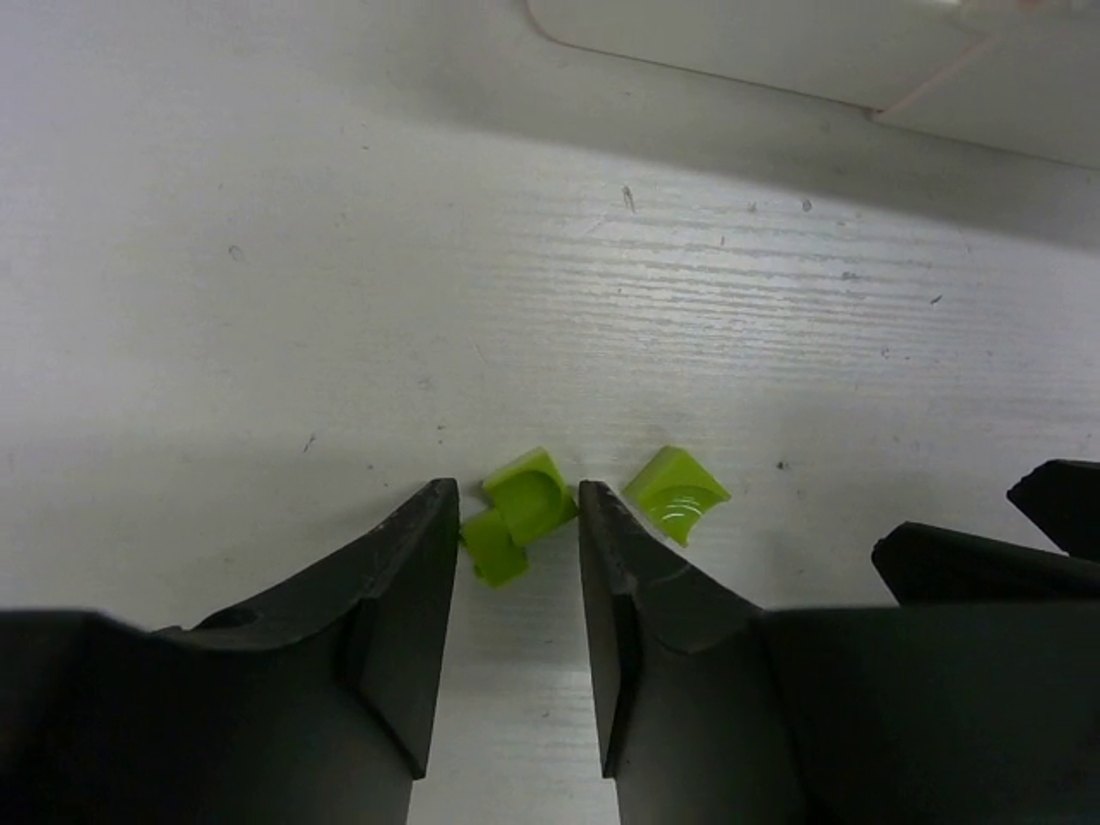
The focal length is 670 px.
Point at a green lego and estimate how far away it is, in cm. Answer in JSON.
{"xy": [674, 490], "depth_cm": 15.0}
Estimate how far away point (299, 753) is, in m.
0.060
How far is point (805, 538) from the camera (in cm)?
16.3
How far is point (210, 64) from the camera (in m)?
0.146
